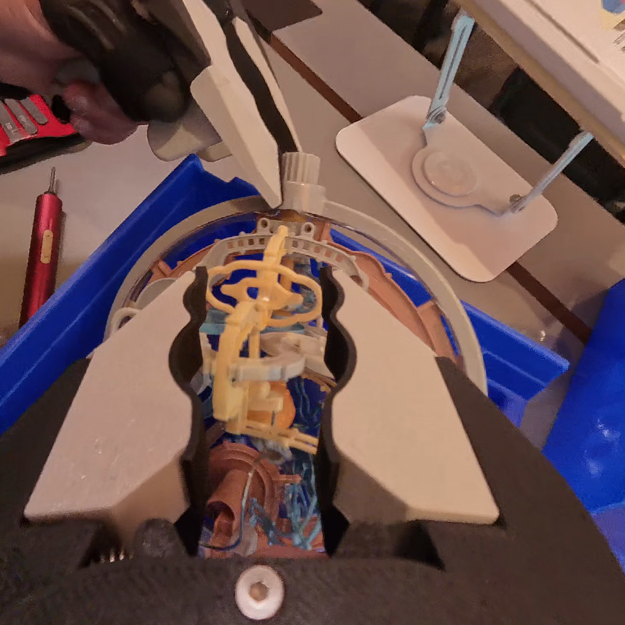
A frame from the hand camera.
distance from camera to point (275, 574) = 5.2 centimeters
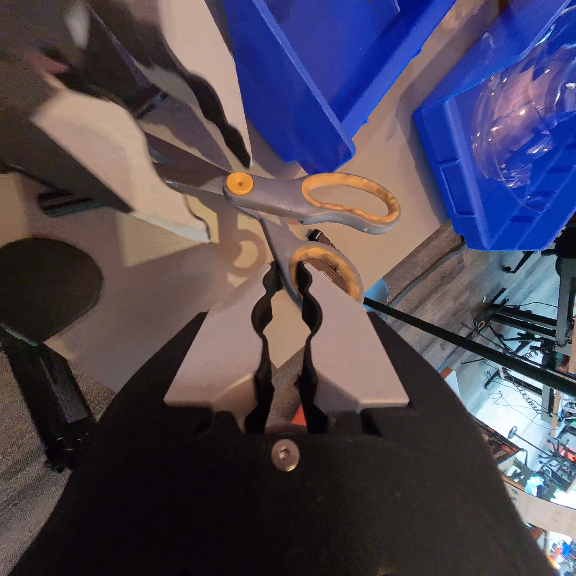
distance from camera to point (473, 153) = 28.5 centimeters
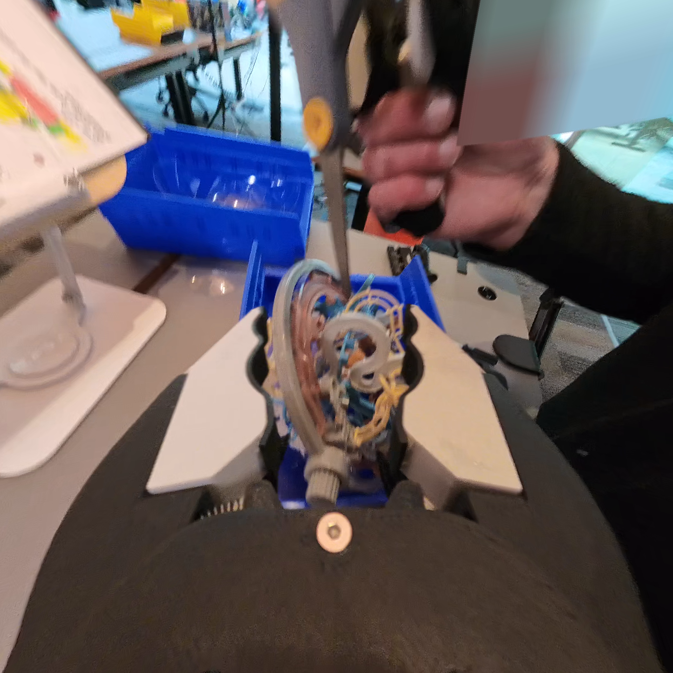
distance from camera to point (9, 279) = 37.9 centimeters
